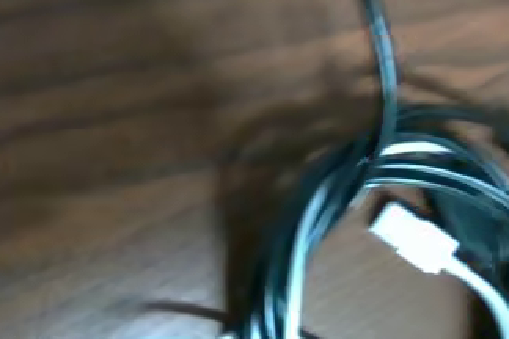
Does the small white connector at (426,247) surpass 0.028 m in width?
Answer:
No.
Please estimate the real-world length of the small white connector at (426,247), taking its longest visible dimension.
Answer:
0.028 m.
the depth at the small white connector at (426,247)?
Answer:
0.170 m.
